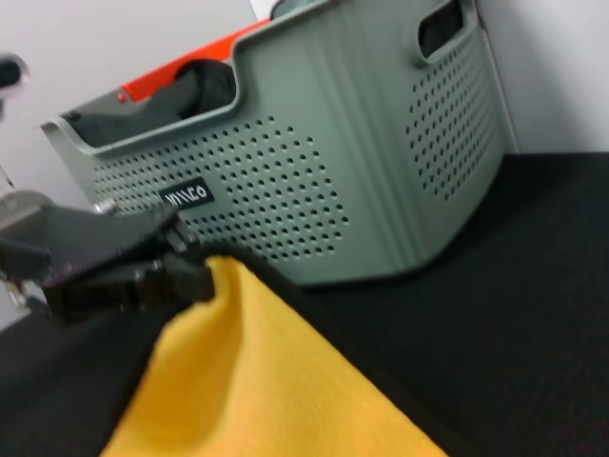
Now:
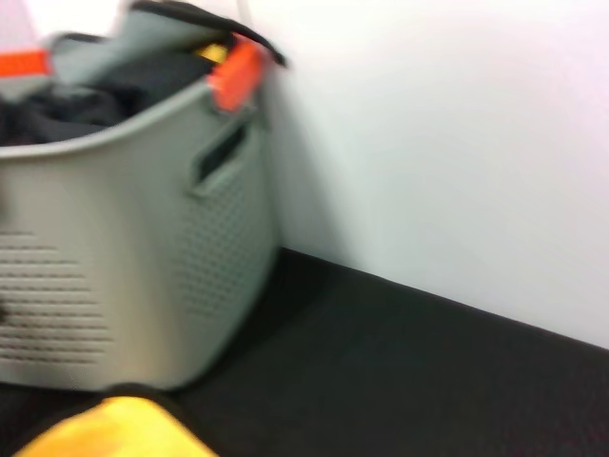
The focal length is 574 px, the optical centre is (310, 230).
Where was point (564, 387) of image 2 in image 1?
out of view
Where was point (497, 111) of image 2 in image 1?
out of view
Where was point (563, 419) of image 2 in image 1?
out of view
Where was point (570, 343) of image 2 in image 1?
out of view
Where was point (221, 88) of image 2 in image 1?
out of view
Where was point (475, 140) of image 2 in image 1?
out of view
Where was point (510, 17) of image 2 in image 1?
out of view
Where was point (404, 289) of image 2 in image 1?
out of view
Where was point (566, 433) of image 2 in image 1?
out of view
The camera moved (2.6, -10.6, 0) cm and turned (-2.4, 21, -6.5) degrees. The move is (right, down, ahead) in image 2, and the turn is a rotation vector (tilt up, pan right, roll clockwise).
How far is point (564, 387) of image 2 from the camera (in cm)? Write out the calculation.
Same point in image 1: out of view, so can't triangulate
Estimated depth ≈ 38.7 cm
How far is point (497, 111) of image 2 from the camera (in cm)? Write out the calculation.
Same point in image 1: out of view, so can't triangulate
Estimated depth ≈ 41.1 cm
